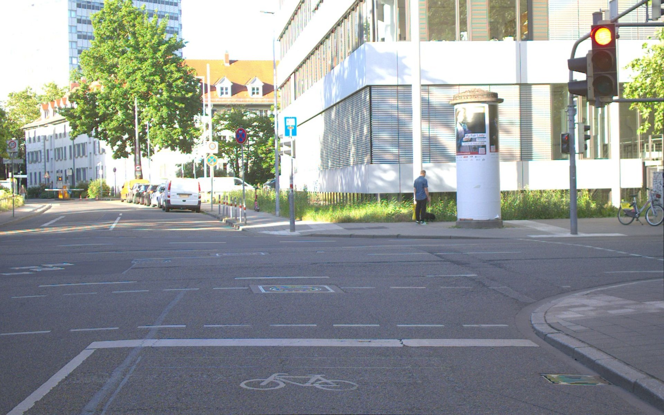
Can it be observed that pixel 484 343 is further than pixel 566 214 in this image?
No

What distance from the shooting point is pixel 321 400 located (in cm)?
860

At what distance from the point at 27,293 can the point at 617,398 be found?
10.6 m

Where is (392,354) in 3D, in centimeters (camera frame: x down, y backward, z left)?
(139, -1098, -58)

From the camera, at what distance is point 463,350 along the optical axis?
11.2 metres

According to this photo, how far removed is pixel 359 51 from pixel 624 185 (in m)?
13.7

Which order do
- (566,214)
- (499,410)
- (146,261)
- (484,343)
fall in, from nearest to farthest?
1. (499,410)
2. (484,343)
3. (146,261)
4. (566,214)

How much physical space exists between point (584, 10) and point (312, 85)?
31.0 metres

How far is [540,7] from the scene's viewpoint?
157ft

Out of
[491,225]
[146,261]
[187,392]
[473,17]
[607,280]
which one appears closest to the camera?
[187,392]

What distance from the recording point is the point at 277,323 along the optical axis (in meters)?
13.0

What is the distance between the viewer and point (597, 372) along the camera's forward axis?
10.1 metres

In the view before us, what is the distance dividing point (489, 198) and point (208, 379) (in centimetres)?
2733

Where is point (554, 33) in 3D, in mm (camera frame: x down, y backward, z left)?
(-6791, -47762, -9060)

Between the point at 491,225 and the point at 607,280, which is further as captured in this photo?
the point at 491,225

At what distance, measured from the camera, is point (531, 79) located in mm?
47516

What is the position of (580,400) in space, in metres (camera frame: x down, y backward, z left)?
(1.44, -8.71, -1.84)

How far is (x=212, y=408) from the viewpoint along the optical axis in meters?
8.17

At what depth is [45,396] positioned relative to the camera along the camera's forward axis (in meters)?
8.76

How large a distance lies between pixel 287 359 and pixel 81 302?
5.96 m

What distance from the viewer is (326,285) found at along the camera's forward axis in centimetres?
1732

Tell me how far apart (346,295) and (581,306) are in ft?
10.5

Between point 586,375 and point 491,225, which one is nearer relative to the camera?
point 586,375
